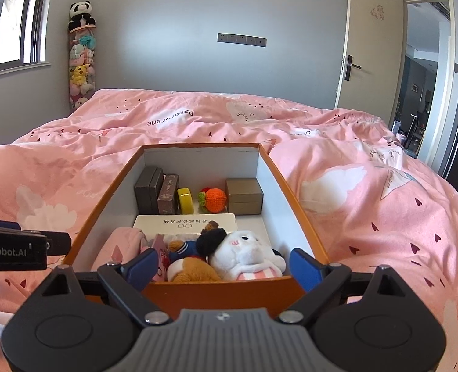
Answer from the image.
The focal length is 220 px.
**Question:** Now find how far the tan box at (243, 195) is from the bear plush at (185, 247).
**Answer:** Roughly 17.7cm in a straight line.

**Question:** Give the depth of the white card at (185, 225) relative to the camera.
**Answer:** Depth: 33.2cm.

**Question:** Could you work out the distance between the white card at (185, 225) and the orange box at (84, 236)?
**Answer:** roughly 16.6cm

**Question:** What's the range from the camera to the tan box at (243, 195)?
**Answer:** Around 39.0cm.

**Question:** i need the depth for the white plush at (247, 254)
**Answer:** Approximately 22.4cm.

